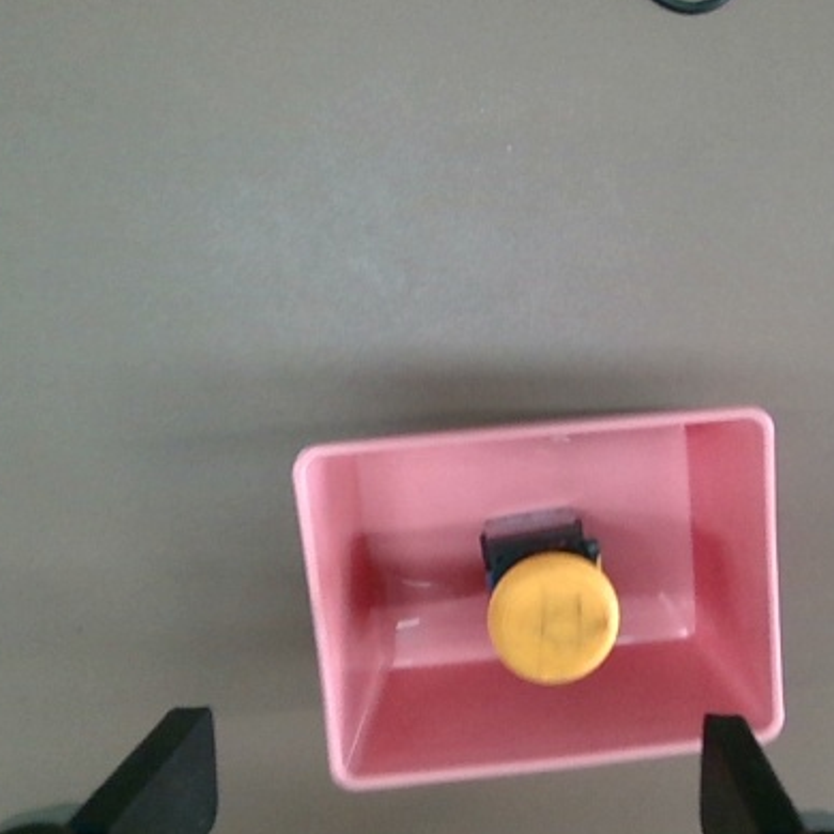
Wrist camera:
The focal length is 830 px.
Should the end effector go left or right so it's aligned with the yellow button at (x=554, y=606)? right
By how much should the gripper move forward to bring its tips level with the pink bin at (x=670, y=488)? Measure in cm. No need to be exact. 16
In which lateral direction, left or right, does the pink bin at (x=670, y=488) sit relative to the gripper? right
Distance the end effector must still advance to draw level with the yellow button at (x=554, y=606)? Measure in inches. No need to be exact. 3
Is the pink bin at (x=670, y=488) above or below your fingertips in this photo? above
